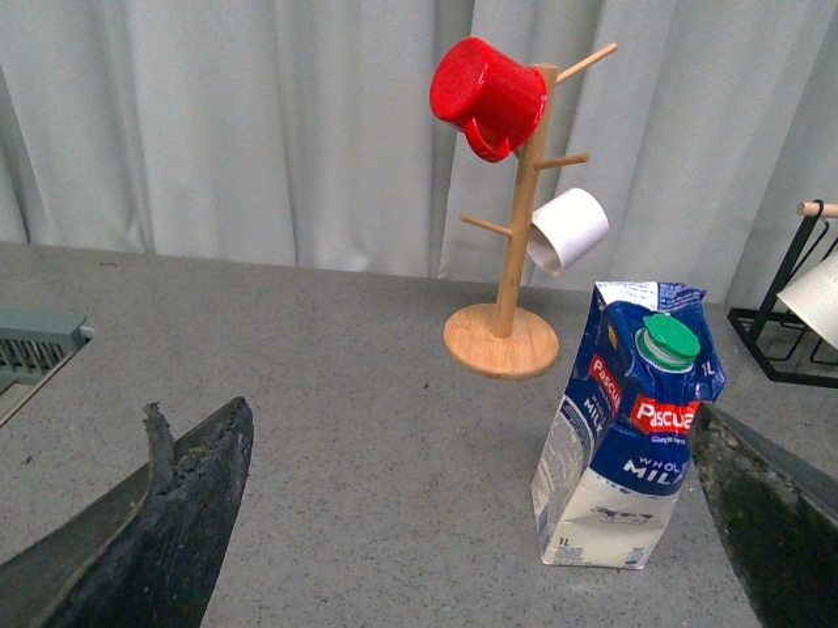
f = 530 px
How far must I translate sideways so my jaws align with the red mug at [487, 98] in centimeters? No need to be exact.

right 4

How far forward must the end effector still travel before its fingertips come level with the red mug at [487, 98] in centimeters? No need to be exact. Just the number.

35

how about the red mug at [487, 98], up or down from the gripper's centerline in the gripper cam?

up

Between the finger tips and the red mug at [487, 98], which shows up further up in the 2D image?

the red mug at [487, 98]

